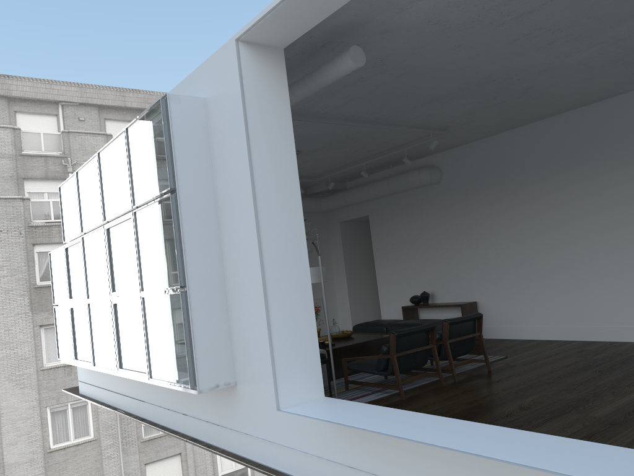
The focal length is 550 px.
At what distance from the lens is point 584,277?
768 cm

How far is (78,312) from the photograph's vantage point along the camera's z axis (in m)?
23.3

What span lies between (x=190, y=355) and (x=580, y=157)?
6.09m

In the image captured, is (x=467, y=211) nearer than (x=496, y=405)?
No

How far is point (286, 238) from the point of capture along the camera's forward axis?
3.46m

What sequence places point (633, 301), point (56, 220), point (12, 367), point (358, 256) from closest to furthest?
point (633, 301)
point (358, 256)
point (12, 367)
point (56, 220)

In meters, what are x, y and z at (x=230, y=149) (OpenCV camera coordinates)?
(-0.68, -0.69, 4.28)

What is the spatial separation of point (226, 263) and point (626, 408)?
3.42 metres

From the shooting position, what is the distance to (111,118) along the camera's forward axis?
50.7 feet

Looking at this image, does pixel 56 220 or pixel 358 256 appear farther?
pixel 56 220

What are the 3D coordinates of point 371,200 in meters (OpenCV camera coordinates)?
(1.09, -0.75, 11.03)

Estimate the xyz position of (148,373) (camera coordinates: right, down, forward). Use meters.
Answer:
(-1.51, 1.21, 4.91)

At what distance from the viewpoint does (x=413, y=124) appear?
7421 mm

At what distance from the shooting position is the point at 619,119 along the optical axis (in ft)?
23.6

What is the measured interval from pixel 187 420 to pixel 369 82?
3760mm

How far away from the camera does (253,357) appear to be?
4169 millimetres

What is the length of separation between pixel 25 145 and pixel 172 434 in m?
11.4

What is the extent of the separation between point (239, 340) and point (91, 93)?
13.2 m

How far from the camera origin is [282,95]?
358 cm

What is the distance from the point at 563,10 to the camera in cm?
440

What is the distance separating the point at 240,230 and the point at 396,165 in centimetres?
654

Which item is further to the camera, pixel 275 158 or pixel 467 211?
pixel 467 211

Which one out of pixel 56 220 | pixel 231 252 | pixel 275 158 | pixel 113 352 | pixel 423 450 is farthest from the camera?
pixel 113 352
